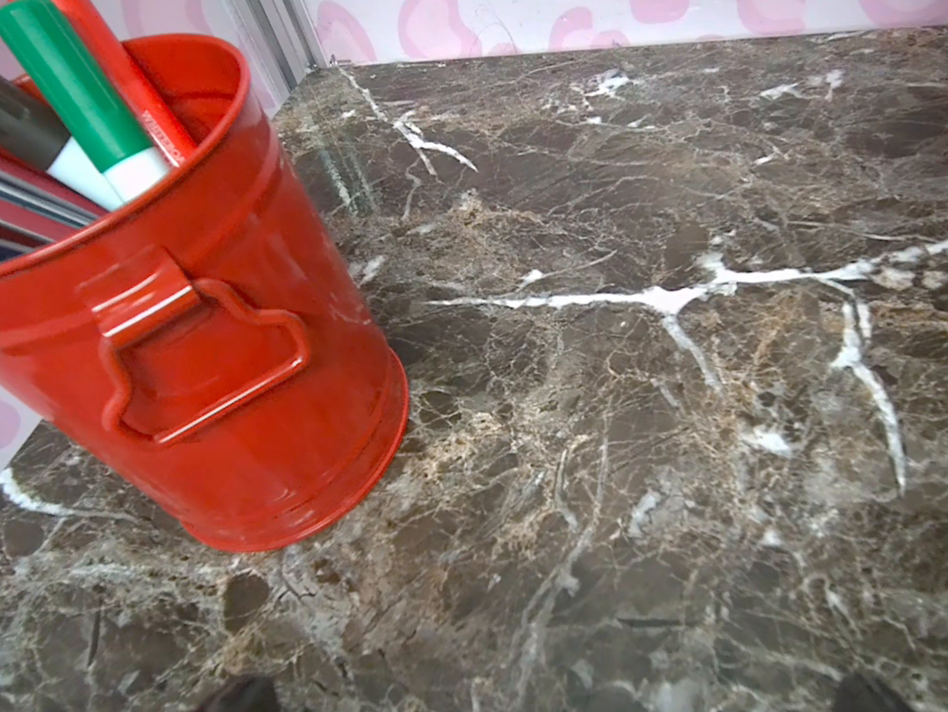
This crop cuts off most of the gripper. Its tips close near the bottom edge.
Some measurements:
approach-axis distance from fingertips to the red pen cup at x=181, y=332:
57 millimeters
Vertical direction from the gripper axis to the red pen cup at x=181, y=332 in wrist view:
up
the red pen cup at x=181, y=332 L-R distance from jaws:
81 millimeters left
